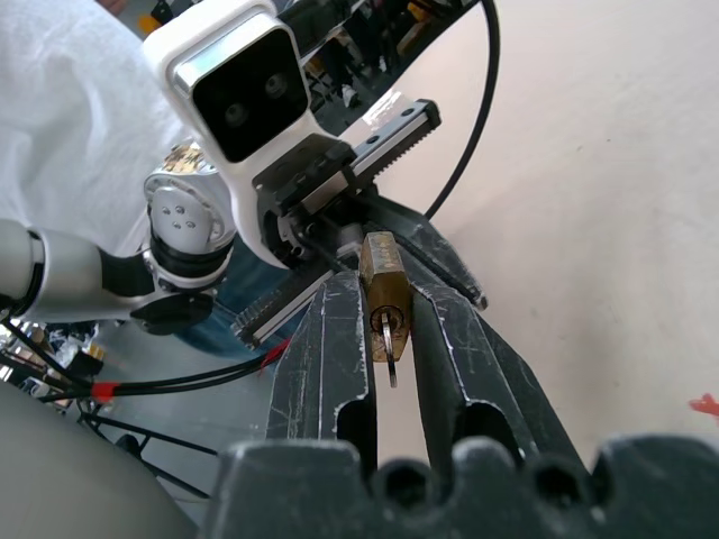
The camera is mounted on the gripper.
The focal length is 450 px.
The padlock at column 384, row 294 sits 4 in from the camera.
The spot at column 448, row 303 sits 3 in from the camera.
The spot at column 524, row 281 sits 10 in from the camera.
